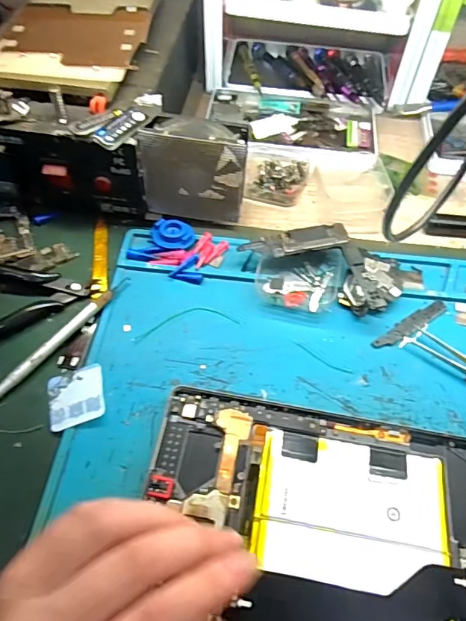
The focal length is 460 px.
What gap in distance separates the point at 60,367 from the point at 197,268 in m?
0.12

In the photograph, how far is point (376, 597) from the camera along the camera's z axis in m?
0.25

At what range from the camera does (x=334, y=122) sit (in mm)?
477

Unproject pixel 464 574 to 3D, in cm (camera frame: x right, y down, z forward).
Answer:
(12.6, 14.4, 25.5)

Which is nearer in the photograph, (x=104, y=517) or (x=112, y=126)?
(x=104, y=517)

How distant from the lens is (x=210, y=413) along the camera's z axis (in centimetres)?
30.1

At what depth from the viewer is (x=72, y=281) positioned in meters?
0.35

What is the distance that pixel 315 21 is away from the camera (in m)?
0.44

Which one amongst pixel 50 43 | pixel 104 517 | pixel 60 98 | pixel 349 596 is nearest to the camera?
pixel 104 517

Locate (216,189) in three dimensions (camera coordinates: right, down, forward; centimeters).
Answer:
(-1.4, -10.1, 38.3)

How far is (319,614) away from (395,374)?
15.5 cm

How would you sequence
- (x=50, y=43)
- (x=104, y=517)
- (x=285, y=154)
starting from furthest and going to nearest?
(x=285, y=154) > (x=50, y=43) > (x=104, y=517)

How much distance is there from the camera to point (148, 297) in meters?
0.35

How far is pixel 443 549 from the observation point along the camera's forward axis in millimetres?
261

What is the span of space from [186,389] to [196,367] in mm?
21

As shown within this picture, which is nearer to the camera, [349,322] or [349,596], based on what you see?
[349,596]

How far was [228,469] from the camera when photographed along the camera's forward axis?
281 millimetres

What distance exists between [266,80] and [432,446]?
1.354 ft

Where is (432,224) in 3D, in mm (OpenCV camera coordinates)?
(174, -75, 397)

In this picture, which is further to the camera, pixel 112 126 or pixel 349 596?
pixel 112 126

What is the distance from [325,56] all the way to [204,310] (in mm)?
379

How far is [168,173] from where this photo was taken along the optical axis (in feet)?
1.19

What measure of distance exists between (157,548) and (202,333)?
0.547ft
